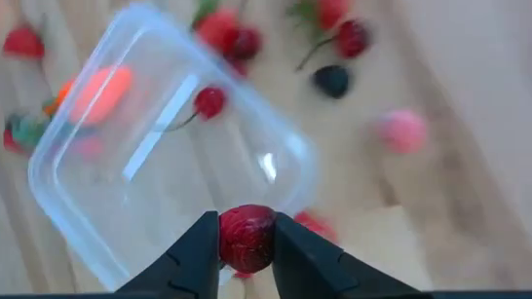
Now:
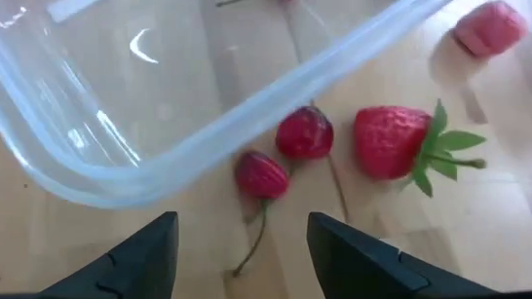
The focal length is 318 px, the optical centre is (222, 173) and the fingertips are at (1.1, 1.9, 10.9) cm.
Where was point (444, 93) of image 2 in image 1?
[353, 180]
